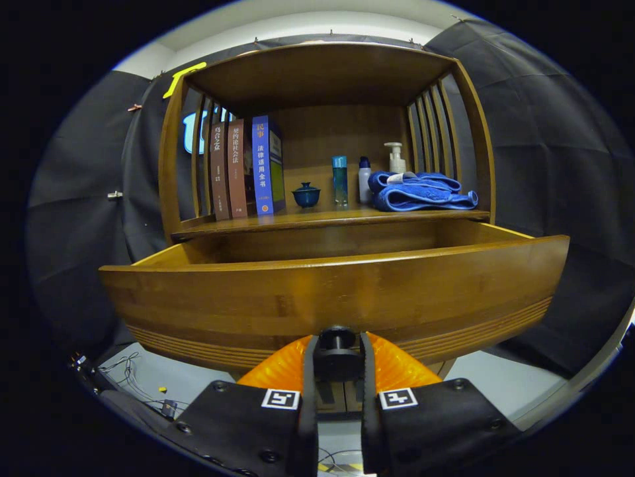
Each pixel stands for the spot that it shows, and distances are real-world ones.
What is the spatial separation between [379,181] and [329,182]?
0.28 meters

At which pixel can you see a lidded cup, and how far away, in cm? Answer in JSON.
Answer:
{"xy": [306, 195], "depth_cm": 51.7}

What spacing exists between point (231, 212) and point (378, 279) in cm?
42.5

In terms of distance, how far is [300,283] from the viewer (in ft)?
0.44

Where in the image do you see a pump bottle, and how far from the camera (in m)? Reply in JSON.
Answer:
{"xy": [395, 158], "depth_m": 0.504}

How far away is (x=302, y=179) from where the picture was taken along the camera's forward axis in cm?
61.4

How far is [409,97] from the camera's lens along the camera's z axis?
46.4 cm

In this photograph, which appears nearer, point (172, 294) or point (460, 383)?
point (460, 383)

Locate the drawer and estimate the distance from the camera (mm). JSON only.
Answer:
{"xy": [337, 298], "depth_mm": 136}

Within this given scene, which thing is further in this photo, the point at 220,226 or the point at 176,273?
the point at 220,226

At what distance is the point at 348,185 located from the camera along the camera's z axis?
24.05 inches

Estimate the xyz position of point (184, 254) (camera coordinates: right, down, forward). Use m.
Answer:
(-0.208, 0.026, 0.291)

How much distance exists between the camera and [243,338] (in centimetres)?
14.7

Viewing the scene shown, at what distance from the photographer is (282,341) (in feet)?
0.48

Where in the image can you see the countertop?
(284,222)

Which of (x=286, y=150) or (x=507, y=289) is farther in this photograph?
(x=286, y=150)

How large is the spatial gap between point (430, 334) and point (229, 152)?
519 millimetres

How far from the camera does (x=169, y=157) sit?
0.29 meters

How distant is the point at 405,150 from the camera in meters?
0.57

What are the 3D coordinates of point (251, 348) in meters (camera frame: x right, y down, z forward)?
(-0.056, 0.101, 0.149)

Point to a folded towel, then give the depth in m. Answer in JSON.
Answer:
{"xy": [423, 191], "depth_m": 0.313}

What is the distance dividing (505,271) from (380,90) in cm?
58.7

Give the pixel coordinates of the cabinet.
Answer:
(323, 73)
